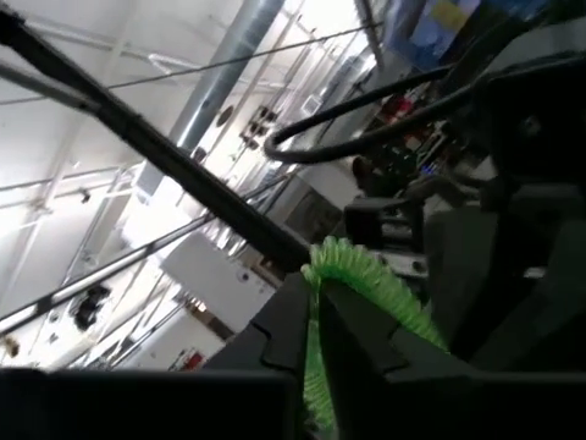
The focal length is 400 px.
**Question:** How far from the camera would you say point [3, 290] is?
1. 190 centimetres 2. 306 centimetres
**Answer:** 2

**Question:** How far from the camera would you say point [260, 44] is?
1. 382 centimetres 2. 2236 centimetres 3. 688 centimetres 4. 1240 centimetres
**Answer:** 1

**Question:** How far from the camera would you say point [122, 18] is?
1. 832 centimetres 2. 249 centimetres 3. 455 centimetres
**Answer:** 2

